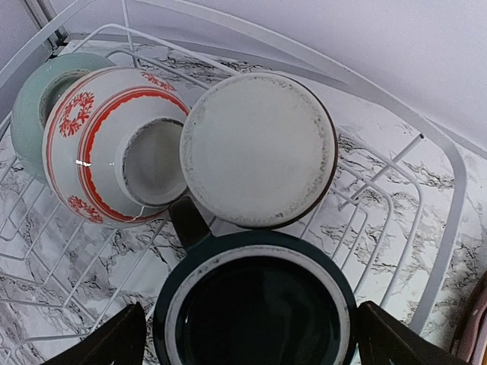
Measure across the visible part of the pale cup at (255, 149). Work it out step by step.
Physical size ≈ 6.4 cm
Endpoints: (180, 148), (337, 152)
Size in the image = √((337 − 180)² + (152 − 148)²) = 157 px
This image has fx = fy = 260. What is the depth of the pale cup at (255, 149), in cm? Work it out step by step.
Depth = focal length × physical size ÷ size in the image = 260 × 6.4 ÷ 157 = 10.6 cm
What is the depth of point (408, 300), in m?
0.19
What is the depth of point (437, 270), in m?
0.09
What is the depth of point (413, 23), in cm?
17.7
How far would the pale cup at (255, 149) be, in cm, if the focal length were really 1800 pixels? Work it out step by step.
Depth = focal length × physical size ÷ size in the image = 1800 × 6.4 ÷ 157 = 73.4 cm
